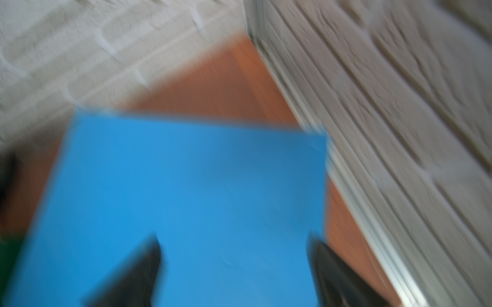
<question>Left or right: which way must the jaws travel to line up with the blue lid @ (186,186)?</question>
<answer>Left</answer>
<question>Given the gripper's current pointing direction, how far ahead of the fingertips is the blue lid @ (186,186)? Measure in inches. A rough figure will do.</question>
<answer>Approx. 3 in</answer>
